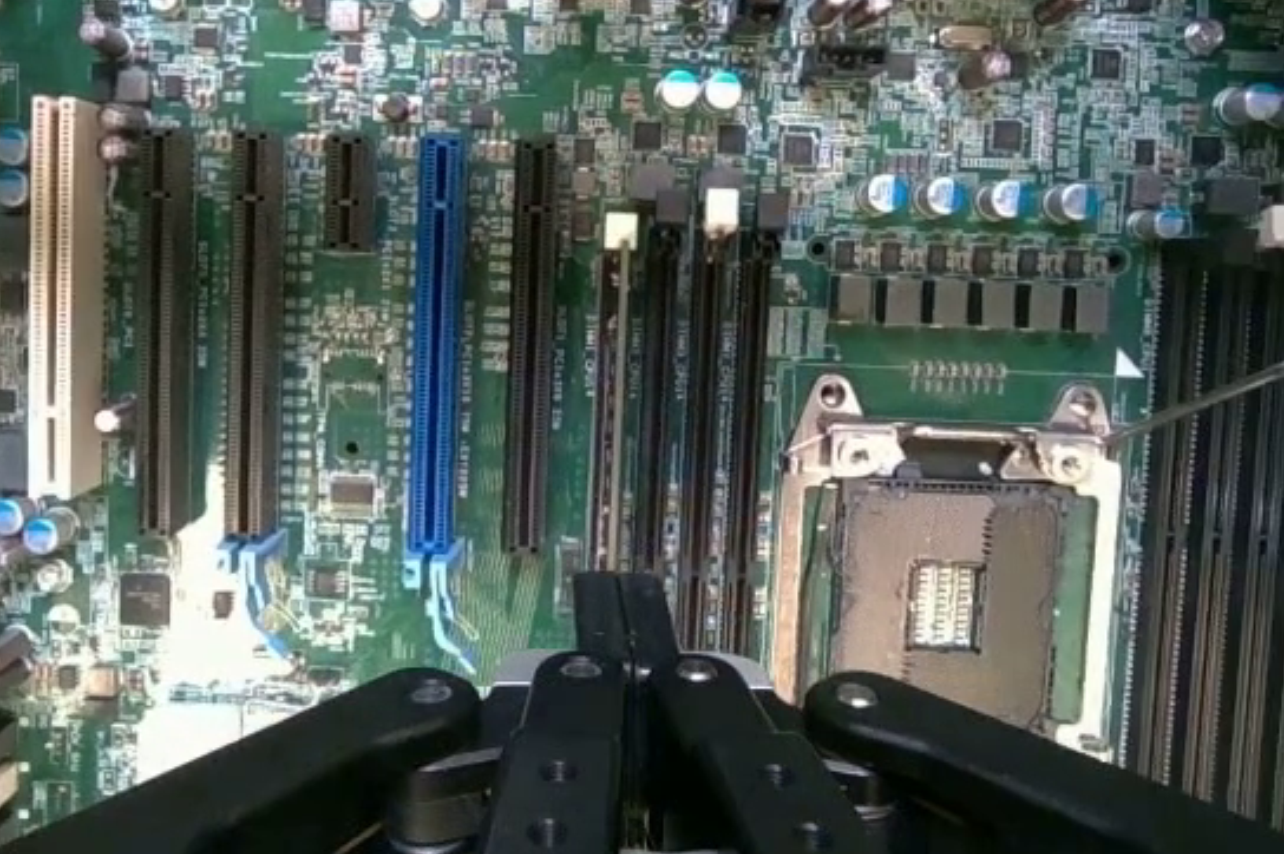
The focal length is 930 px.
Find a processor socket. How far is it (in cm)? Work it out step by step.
Location: (950, 572)
Opposite edges: (772, 553), (1116, 572)
Size in the image = sqrt((1116 - 772)^2 + (572 - 553)^2) = 345 px
Physical size: about 7.8 cm
Depth = focal length * physical size / size in the image = 930 * 7.8 / 345 = 21.0 cm
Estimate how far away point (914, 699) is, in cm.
10.0
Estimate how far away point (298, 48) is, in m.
0.205
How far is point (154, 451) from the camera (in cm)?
20.3
